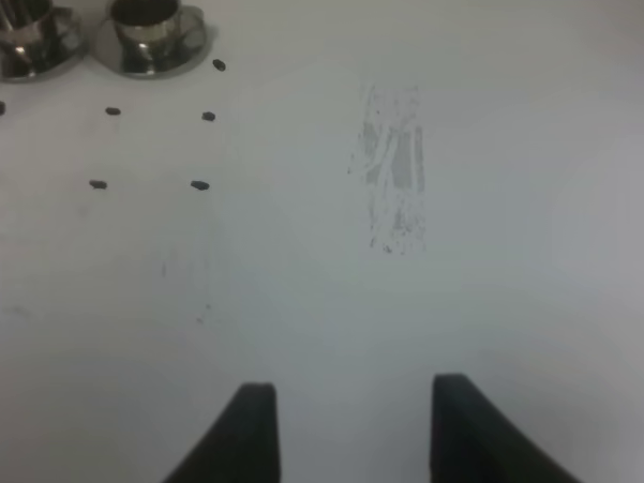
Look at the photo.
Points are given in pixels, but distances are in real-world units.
Euclidean the spot at pixel [33, 272]–the spot at pixel [346, 333] - 20.3cm
Euclidean the spot at pixel [71, 352]–the spot at pixel [290, 63] - 29.1cm
Euclidean the spot at pixel [185, 277]–the spot at pixel [54, 60] - 23.4cm
estimated depth of the spot at pixel [185, 277] - 41.4cm
nearest pick (the spot at pixel [33, 272], the spot at pixel [54, 60]) - the spot at pixel [33, 272]
